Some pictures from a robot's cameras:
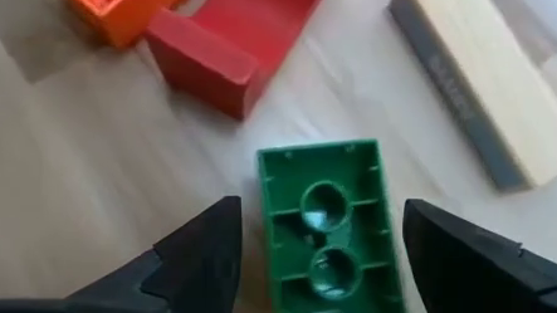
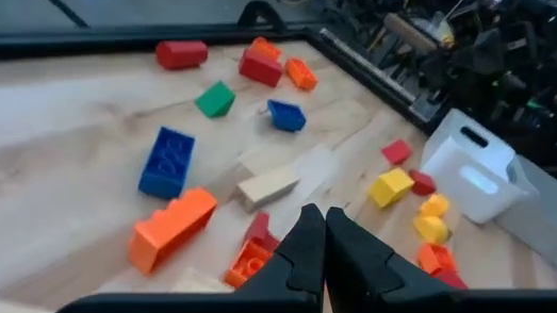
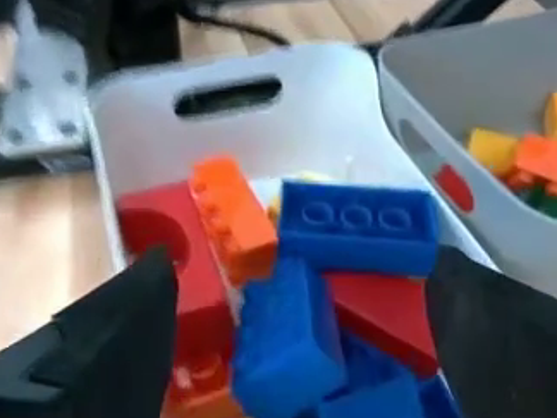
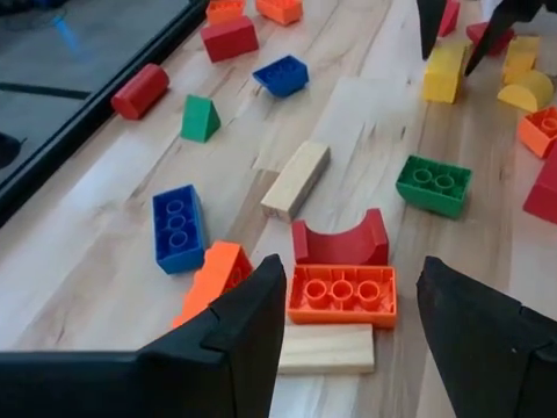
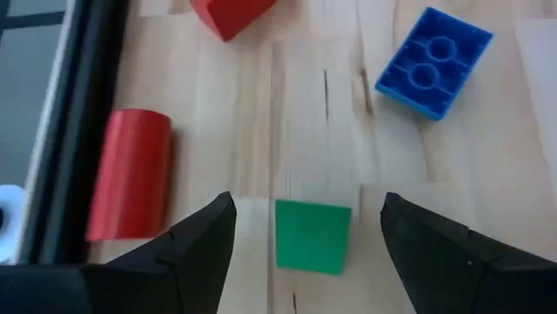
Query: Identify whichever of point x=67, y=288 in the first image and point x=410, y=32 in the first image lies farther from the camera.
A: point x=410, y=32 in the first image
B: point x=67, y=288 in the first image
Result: A
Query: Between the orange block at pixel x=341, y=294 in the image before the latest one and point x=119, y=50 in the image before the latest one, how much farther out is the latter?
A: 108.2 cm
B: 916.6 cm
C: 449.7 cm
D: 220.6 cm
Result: D
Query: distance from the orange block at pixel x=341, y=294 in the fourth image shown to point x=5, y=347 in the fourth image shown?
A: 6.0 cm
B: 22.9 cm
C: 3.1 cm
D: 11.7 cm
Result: B
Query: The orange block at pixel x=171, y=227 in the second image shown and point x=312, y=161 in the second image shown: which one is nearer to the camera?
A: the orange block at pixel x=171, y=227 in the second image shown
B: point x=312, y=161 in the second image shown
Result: A
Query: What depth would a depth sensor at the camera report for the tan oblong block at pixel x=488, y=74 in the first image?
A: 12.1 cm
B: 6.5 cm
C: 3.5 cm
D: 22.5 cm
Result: A
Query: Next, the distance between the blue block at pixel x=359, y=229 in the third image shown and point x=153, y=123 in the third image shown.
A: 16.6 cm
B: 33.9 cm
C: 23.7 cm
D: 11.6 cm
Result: D
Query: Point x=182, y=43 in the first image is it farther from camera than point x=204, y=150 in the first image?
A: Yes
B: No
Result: B
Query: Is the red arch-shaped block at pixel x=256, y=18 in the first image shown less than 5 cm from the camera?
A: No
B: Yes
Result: A
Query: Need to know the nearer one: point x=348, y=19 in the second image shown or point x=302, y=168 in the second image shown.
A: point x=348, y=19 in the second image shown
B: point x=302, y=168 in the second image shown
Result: B
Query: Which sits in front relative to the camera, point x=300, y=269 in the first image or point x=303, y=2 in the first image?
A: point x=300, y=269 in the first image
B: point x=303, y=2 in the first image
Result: A
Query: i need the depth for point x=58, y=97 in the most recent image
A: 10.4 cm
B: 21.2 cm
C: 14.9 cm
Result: C
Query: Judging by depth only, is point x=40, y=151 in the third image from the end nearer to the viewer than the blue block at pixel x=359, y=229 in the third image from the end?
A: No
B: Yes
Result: A
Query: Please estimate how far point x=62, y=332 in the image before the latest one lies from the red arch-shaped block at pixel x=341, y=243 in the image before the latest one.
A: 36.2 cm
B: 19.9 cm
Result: B
